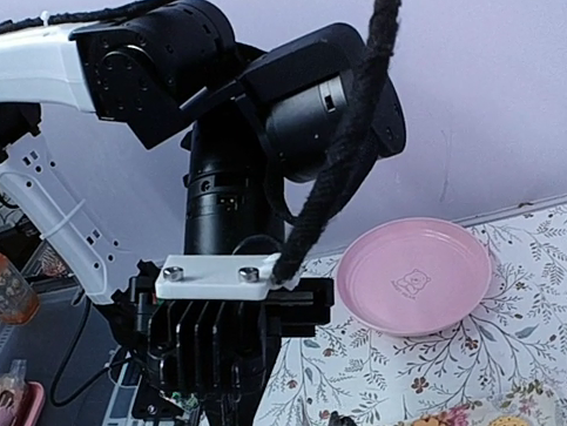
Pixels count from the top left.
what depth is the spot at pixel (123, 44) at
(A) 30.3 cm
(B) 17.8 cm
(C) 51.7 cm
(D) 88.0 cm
B

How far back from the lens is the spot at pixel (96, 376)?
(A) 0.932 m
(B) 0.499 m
B

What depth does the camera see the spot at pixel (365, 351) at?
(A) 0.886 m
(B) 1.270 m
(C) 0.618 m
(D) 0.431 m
D

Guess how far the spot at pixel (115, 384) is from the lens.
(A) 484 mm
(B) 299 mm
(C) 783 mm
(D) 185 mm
A

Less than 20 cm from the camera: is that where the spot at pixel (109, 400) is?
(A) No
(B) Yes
A

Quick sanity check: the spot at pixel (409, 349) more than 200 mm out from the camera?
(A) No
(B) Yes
B

